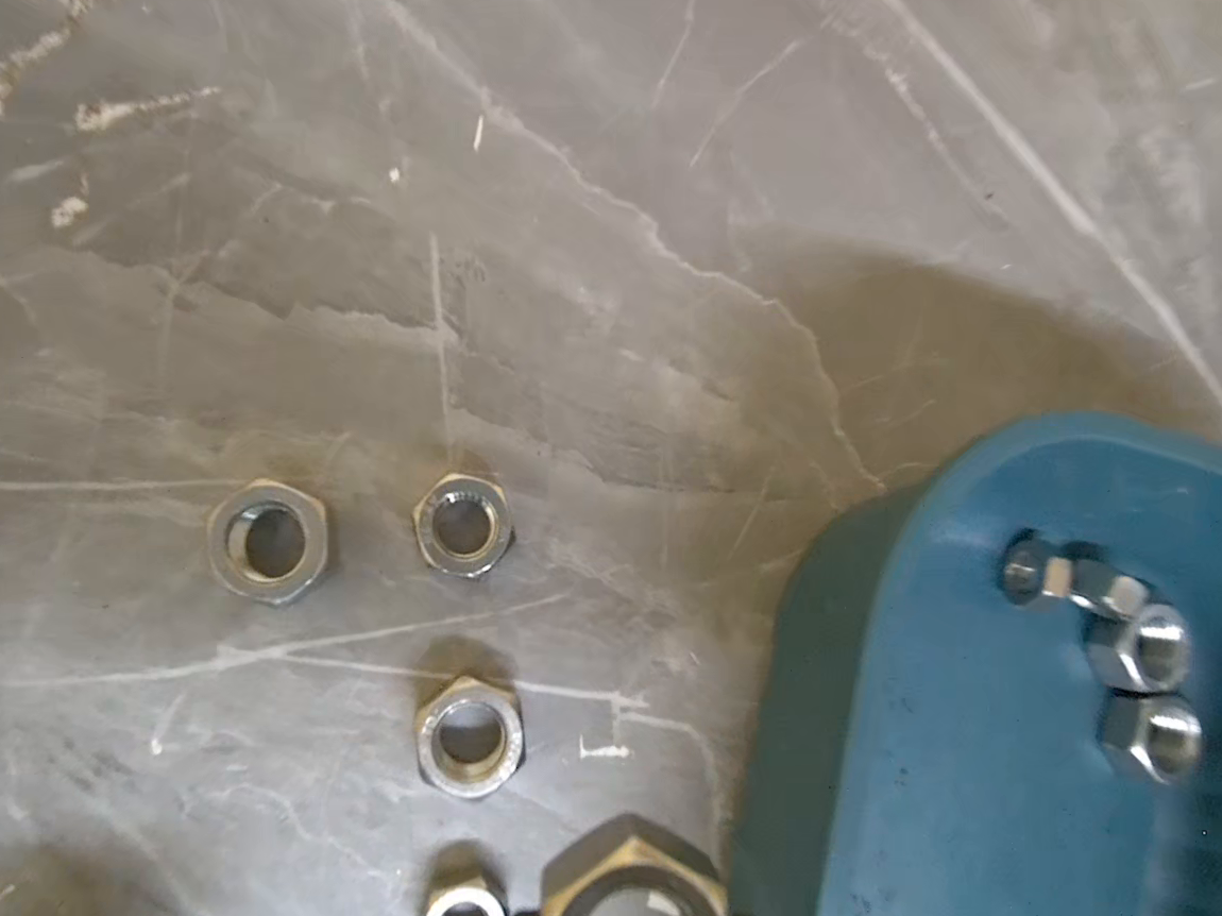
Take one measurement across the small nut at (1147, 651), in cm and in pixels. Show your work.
Real size ≈ 2.8 cm
Opposite edges: (1093, 668), (1189, 638)
Apparent size = √((1189 - 1093)² + (668 - 638)²) = 101 px
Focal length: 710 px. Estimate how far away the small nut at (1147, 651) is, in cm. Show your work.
Depth = focal length · real size / apparent size = 710 · 2.8 / 101 = 19.7 cm
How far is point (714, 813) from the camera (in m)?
0.186
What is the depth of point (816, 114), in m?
0.197
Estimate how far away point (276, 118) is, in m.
0.164
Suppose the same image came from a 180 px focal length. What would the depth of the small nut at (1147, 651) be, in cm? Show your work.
Depth = focal length · real size / apparent size = 180 · 2.8 / 101 = 5.0 cm
